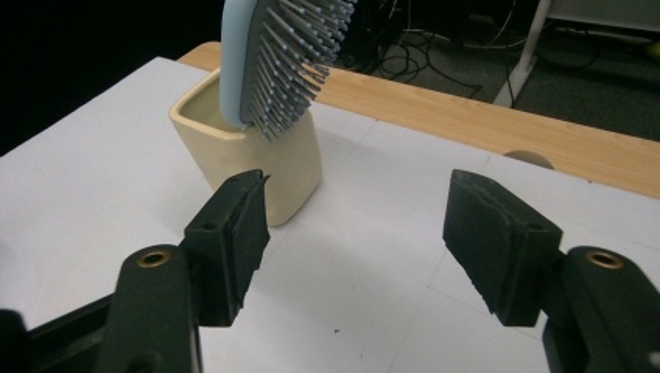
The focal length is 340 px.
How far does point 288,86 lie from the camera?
16.5 cm

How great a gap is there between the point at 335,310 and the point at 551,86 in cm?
157.6

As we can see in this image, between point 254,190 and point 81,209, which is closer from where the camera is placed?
point 254,190

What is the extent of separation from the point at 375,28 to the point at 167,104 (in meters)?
1.456

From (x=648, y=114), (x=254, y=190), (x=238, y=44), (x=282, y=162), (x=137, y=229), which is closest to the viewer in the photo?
(x=254, y=190)

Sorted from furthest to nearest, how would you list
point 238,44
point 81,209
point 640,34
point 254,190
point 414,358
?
point 640,34, point 81,209, point 414,358, point 238,44, point 254,190

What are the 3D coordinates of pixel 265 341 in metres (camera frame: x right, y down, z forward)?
(-0.044, 0.107, 0.233)

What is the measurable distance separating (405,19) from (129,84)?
5.354ft

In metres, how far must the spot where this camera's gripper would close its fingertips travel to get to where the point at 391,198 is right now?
0.191

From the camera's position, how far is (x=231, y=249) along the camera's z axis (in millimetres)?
76

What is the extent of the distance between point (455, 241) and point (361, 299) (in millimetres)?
159

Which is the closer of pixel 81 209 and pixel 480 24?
pixel 81 209

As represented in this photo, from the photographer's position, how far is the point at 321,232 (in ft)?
0.934

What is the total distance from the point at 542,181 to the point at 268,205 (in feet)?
0.760

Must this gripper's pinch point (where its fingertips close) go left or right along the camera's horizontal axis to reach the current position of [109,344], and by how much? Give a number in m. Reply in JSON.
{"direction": "left", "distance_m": 0.041}

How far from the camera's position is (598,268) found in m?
0.063

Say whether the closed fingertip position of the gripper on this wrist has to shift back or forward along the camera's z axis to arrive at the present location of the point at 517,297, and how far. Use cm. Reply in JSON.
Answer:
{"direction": "back", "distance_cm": 3.7}

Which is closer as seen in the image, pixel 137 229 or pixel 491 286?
pixel 491 286

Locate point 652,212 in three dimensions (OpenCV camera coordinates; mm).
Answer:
(246, 20, 255)

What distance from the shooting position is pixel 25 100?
0.783 metres

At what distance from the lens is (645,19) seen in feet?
3.774

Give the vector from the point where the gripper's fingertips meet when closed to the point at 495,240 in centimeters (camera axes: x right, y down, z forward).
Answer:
(3.0, 0.6, -3.3)

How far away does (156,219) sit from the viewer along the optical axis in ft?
1.045

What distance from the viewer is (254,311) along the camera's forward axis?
0.248 meters

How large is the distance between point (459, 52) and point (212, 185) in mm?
1669

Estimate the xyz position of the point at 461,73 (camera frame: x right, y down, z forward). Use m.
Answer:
(0.594, -0.507, 1.517)

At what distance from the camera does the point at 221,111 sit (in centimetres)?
19.1
